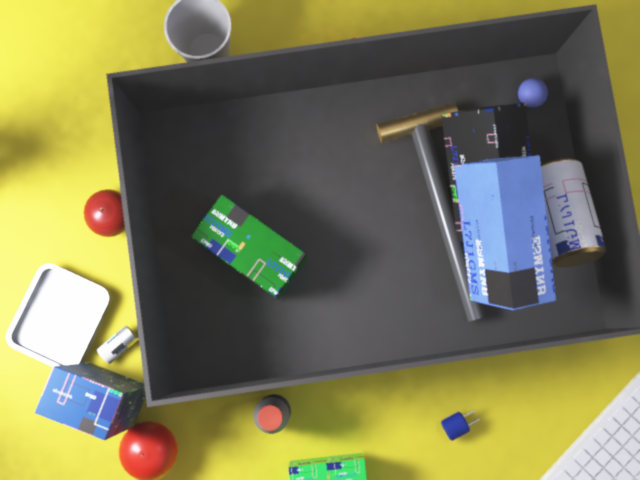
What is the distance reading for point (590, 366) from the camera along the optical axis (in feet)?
3.943

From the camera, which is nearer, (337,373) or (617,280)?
(337,373)

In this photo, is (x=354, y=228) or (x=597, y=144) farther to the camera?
(x=354, y=228)

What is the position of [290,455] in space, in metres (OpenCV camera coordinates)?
(-0.039, 0.288, 1.189)

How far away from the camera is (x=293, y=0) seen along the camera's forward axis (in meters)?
1.258

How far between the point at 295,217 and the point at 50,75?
398mm

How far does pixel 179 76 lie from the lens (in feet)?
3.623

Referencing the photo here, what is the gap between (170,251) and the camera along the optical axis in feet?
3.989

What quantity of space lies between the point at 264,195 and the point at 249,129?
9.5cm

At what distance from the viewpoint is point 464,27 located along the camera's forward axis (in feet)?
3.538

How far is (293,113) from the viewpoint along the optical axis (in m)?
1.237

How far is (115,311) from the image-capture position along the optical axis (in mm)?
1210

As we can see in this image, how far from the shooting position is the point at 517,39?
1157mm

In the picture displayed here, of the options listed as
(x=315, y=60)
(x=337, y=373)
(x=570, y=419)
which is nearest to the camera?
(x=337, y=373)

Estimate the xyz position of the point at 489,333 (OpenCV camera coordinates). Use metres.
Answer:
(0.229, 0.126, 1.204)

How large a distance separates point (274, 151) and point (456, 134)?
254mm

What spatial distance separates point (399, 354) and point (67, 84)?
59.4cm

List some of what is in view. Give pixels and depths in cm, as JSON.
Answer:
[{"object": "hammer", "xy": [436, 190], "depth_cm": 120.0}, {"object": "tray", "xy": [59, 317], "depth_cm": 120.6}]
